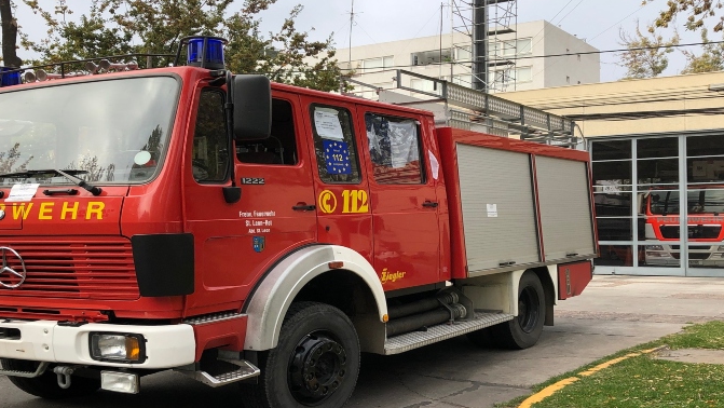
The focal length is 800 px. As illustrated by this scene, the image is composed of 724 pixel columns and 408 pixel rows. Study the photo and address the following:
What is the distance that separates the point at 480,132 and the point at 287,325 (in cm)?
404

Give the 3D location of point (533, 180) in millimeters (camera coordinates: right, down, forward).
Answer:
(2065, -280, 9721)

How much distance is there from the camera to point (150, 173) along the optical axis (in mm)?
4986

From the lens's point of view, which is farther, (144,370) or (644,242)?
(644,242)

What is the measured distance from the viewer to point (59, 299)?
5.14 m

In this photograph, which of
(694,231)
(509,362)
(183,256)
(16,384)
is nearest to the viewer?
(183,256)

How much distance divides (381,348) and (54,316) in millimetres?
2705

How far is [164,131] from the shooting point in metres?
5.12

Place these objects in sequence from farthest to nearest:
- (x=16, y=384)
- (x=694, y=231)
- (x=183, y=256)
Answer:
(x=694, y=231) → (x=16, y=384) → (x=183, y=256)

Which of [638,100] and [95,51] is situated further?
[638,100]

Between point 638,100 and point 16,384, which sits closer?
point 16,384

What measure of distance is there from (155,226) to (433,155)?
363 cm

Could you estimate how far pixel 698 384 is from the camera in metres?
6.70

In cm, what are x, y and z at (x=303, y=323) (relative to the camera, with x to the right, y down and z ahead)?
(-42, 86, 577)

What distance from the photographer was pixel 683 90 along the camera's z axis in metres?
22.4

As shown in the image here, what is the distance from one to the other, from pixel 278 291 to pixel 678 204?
1973 centimetres

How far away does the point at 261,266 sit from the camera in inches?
220

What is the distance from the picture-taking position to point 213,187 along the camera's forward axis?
5.24m

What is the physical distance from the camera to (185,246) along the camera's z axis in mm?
4907

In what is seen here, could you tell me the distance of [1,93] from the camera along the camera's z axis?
5.90 metres

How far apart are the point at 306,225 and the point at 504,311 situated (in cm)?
365

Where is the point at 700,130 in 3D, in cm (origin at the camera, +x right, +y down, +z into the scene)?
(930, -203, 2224)

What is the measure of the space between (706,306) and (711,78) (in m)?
9.38
